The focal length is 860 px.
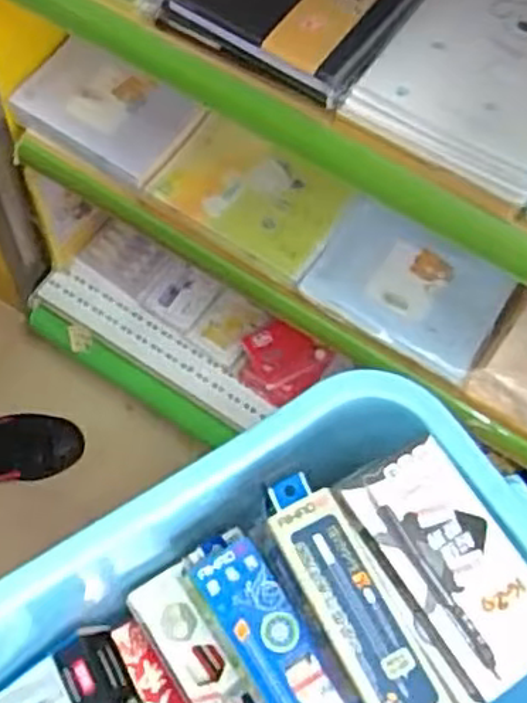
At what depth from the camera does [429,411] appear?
583mm

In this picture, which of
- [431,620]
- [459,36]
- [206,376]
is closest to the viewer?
[431,620]

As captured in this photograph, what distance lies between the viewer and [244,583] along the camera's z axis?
0.578 m

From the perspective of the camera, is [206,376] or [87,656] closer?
[87,656]

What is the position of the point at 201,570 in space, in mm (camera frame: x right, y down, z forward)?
(-42, 144, 582)

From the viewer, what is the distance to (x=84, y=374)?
1.324 m

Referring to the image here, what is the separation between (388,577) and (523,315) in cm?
38.0

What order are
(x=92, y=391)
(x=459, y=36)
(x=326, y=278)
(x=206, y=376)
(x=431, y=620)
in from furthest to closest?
(x=92, y=391), (x=206, y=376), (x=326, y=278), (x=459, y=36), (x=431, y=620)

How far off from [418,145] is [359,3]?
10.5 cm

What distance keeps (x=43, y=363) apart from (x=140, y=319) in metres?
0.227

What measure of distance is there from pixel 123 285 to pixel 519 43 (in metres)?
0.721

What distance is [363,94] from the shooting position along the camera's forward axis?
0.579m

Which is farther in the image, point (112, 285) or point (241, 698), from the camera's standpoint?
point (112, 285)

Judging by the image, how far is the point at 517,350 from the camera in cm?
82.7

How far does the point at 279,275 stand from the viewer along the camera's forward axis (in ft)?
2.780

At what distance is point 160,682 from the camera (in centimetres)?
69.8

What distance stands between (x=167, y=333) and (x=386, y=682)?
28.41 inches

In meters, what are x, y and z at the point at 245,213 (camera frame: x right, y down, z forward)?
(-0.019, -0.142, 0.876)

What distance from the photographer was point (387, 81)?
0.576 m

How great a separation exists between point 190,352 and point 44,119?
0.402 meters

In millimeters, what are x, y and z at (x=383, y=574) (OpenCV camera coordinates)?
(73, 137, 552)

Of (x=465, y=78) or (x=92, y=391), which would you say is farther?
(x=92, y=391)

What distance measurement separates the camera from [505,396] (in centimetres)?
81.5
